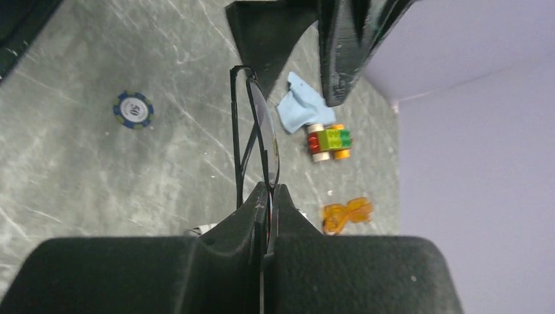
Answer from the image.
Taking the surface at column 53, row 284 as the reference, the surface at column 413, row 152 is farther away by 698 millimeters.
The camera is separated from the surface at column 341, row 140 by 477 millimeters.
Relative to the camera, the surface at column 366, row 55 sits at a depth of 158 millimeters.
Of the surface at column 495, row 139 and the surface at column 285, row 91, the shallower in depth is the surface at column 285, row 91.
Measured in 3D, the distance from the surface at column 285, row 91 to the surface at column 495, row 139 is 476 millimeters.
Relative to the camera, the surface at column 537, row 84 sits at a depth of 589 millimeters.
